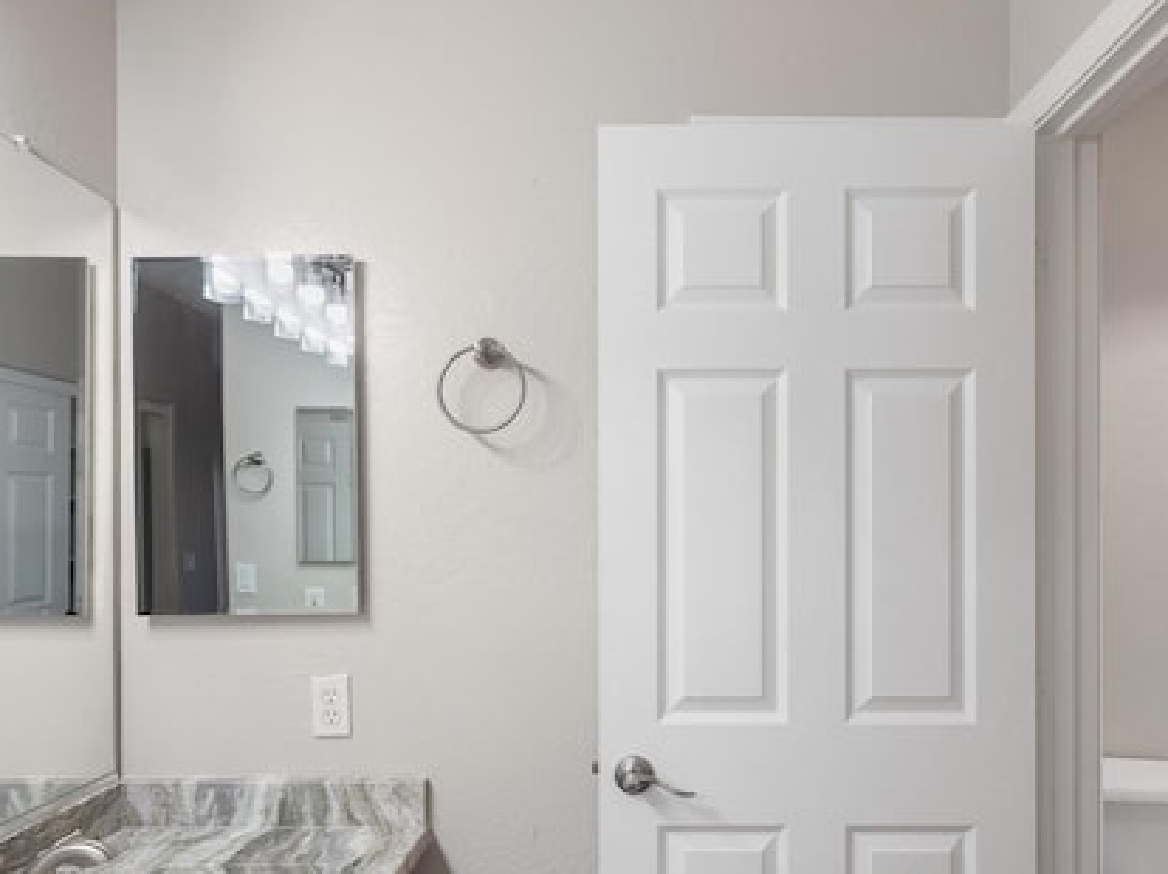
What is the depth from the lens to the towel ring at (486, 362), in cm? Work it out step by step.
Opposite edges: (486, 336), (486, 440)
Real span across the view ≈ 20.4 cm
Span in pixels = 440 − 336 = 104 px
Focal length ≈ 810 px
Distance from the camera = focal length × real span ÷ span in pixels = 810 × 20.4 ÷ 104 = 158.9 cm
